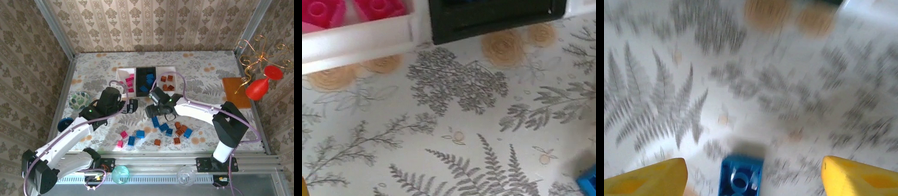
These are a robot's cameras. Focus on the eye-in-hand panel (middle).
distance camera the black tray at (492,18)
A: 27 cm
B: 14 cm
A
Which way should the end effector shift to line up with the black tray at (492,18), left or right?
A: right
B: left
A
